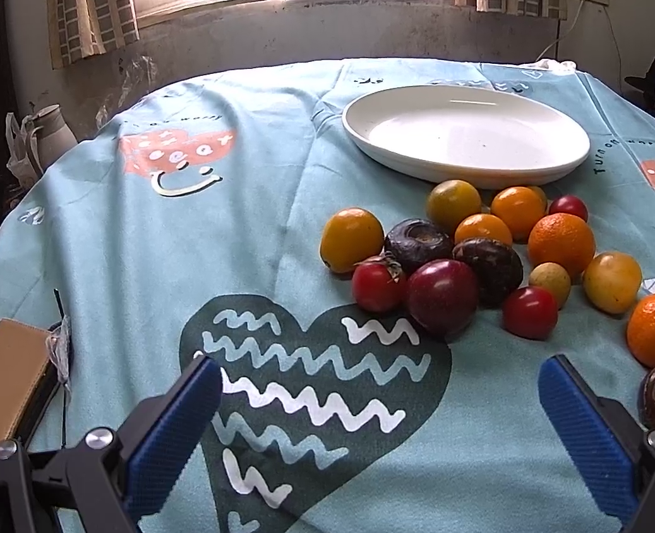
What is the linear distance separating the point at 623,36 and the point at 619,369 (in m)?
1.43

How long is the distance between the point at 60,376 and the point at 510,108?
51.0 cm

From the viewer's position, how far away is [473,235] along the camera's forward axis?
223mm

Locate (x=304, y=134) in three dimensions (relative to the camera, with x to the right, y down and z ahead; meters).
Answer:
(-0.027, -0.144, 0.408)

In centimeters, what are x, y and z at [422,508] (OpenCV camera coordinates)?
(3.4, 9.6, 12.8)

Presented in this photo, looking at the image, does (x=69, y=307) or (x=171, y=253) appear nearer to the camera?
(x=69, y=307)

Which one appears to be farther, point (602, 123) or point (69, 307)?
point (602, 123)

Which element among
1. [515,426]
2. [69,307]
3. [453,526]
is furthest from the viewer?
[69,307]

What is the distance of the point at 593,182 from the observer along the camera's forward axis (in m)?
0.30

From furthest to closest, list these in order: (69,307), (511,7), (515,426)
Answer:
(511,7), (69,307), (515,426)

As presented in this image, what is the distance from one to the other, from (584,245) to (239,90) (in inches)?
21.82

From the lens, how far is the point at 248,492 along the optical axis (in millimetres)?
142

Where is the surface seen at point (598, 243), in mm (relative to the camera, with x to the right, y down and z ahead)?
(198, -15, 235)

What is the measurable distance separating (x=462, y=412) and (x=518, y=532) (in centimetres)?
6.3

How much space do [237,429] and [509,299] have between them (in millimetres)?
153

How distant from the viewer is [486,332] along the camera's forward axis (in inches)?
7.62

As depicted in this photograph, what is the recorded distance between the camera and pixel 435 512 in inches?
4.94

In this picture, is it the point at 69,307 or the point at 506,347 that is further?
the point at 69,307

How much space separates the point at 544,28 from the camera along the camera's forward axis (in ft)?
3.06

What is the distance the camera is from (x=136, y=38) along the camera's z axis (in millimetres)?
946

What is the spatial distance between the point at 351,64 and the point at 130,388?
2.177 feet

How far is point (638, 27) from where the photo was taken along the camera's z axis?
0.85 m

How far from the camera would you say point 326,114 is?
1.388 feet
